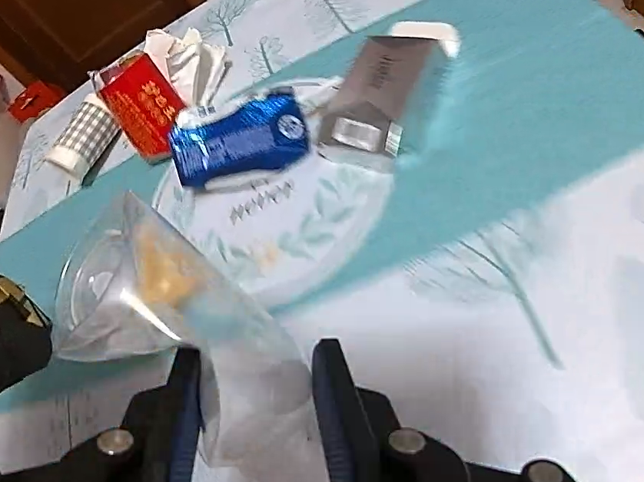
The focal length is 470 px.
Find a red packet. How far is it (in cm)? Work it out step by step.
Pixel: (134, 90)
Edges: (118, 123), (171, 87)
Size in the image = sqrt((171 - 118)^2 + (123 - 87)^2) = 64 px
Actual size: about 5.6 cm
Depth = focal length * actual size / size in the image = 470 * 5.6 / 64 = 41.1 cm
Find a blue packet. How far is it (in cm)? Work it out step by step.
Pixel: (220, 146)
Edges: (172, 154), (306, 127)
Size in the image = sqrt((306 - 172)^2 + (154 - 127)^2) = 137 px
Actual size: about 10.0 cm
Depth = focal length * actual size / size in the image = 470 * 10.0 / 137 = 34.3 cm
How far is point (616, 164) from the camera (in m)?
0.208
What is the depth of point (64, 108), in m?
0.622
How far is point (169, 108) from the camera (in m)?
0.394
